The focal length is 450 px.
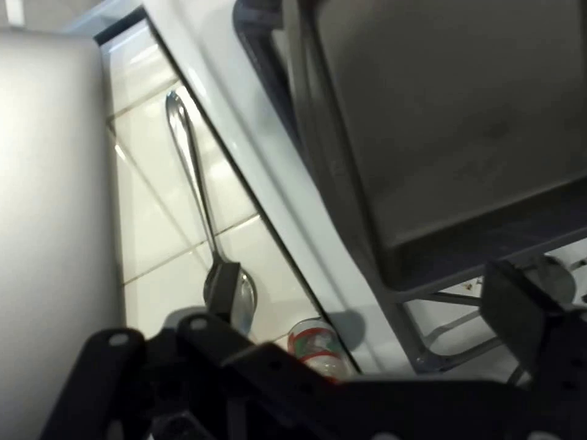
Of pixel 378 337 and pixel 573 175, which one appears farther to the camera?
pixel 378 337

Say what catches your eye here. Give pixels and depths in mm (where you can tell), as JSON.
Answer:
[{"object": "tiled worktop", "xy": [142, 195], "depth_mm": 330}, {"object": "spoon", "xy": [247, 299]}, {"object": "baking tray", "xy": [460, 104], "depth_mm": 312}]

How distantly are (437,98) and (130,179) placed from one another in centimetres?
22.4

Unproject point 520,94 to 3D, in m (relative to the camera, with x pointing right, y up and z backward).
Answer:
(0.156, 0.086, -0.314)

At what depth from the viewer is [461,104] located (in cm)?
31.2

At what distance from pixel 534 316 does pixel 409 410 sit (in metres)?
0.064

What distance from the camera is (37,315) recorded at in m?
0.327

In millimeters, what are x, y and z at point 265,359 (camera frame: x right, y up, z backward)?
(-6, -29, -93)

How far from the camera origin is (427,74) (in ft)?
0.991

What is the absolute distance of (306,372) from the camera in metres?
0.090

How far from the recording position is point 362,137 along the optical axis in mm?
313

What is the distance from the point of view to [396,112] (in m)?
0.309

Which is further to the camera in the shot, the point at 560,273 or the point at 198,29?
the point at 560,273

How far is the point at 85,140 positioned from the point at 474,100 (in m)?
0.265

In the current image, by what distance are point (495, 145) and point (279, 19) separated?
6.87 inches

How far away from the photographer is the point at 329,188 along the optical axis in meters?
0.268

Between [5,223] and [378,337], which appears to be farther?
[378,337]

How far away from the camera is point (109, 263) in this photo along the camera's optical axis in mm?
336
